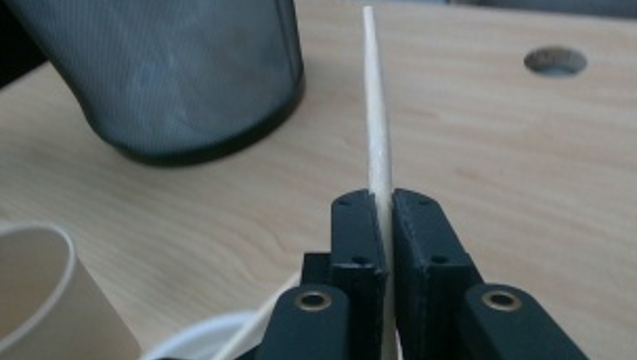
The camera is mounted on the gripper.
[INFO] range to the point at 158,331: 10.4 inches
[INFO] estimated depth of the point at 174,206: 13.5 inches
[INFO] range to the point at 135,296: 11.3 inches
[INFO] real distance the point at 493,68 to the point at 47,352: 14.6 inches
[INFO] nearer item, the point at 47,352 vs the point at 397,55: the point at 47,352
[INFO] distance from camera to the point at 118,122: 14.1 inches
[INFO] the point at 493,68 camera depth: 15.3 inches
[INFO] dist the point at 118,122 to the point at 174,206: 3.2 inches
